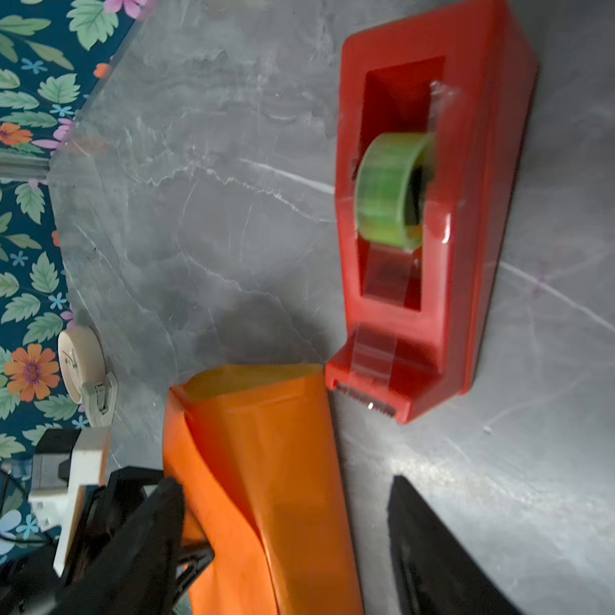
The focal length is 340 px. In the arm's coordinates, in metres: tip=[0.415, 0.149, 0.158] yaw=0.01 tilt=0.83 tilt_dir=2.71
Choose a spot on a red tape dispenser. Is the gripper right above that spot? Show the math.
Red tape dispenser: at (437, 73)
Going straight down, the gripper lands at: (395, 409)
Gap right in the image ≈ 0.007 m
Gap up in the image ≈ 0.122 m
Image right, in the arm's axes = (cos(yaw), sin(yaw)) = (cos(0.01), sin(0.01)) = (1.000, 0.010)
Image up, in the arm's axes = (-sin(yaw), cos(yaw)) = (-0.010, 1.000)
Move = gap right × image right + gap up × image up = 0.007 × (1.000, 0.010) + 0.122 × (-0.010, 1.000) = (0.006, 0.122) m
Target = tip + move = (0.415, 0.149) + (0.006, 0.122) = (0.421, 0.271) m
Length of the move = √(0.006² + 0.122²) = 0.122 m
Lined up (within 0.02 m)? 0.122 ≥ 0.02, so no
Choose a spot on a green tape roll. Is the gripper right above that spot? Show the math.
Green tape roll: at (396, 165)
Going straight down, the gripper lands at: (395, 409)
Gap right in the image ≈ 0.001 m
Gap up in the image ≈ 0.091 m
Image right, in the arm's axes = (cos(yaw), sin(yaw)) = (cos(0.01), sin(0.01)) = (1.000, 0.010)
Image up, in the arm's axes = (-sin(yaw), cos(yaw)) = (-0.010, 1.000)
Move = gap right × image right + gap up × image up = 0.001 × (1.000, 0.010) + 0.091 × (-0.010, 1.000) = (0.000, 0.091) m
Target = tip + move = (0.415, 0.149) + (0.000, 0.091) = (0.415, 0.240) m
Length of the move = √(0.000² + 0.091²) = 0.091 m
Lined up (within 0.02 m)? 0.091 ≥ 0.02, so no
